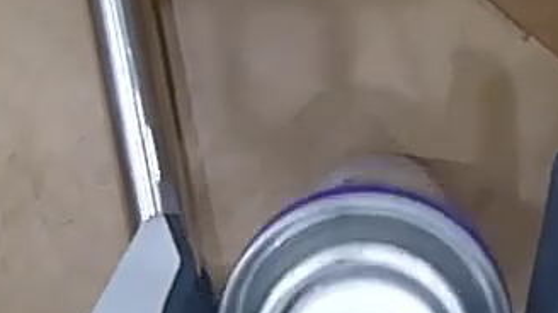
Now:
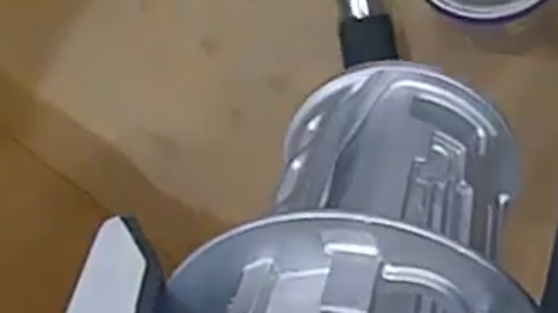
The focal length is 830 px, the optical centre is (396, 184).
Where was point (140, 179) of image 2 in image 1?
out of view
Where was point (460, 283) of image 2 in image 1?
moved
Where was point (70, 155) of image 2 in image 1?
out of view
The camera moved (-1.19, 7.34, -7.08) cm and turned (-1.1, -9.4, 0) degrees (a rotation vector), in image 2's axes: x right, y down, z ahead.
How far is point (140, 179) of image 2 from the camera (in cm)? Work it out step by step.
Same point in image 1: out of view, so can't triangulate
Depth ≈ 31.9 cm
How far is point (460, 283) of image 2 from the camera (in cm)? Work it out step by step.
Same point in image 1: it moved, so can't triangulate
Depth ≈ 10.6 cm
